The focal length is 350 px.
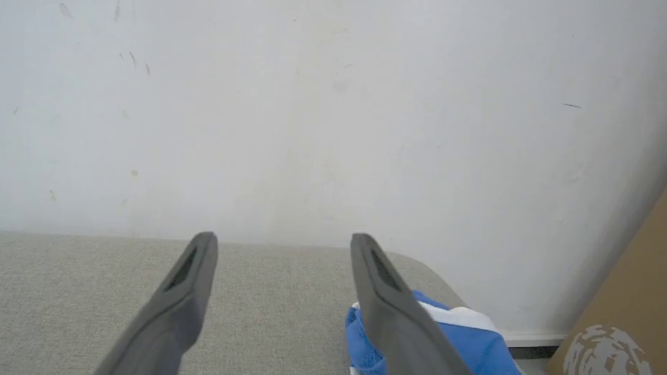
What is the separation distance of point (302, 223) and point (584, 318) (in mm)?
603

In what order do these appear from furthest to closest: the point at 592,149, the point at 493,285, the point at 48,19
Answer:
the point at 493,285 → the point at 592,149 → the point at 48,19

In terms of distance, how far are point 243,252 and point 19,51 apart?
1.269 feet

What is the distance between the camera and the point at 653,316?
0.635 metres

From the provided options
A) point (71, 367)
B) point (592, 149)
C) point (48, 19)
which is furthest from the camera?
point (592, 149)

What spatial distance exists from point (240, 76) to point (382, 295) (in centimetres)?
45.1

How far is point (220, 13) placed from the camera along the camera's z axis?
436mm

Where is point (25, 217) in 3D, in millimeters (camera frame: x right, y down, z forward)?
(-476, 46, 480)

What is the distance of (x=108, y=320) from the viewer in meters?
0.277

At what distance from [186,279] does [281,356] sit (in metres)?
0.240

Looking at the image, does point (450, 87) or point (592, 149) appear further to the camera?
point (592, 149)

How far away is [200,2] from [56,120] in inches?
10.09

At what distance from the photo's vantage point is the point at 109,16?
0.407 meters

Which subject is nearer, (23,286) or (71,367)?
(71,367)

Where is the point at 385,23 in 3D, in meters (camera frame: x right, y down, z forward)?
(0.068, -0.221, 0.491)

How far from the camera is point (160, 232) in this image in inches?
21.35

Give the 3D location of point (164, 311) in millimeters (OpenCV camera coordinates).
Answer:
(-37, 28, 73)

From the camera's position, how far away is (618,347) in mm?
683

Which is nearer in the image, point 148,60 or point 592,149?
point 148,60

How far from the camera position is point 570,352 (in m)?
0.763

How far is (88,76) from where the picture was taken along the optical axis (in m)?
0.427

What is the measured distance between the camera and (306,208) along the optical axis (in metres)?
0.582

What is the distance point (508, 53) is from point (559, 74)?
0.098m
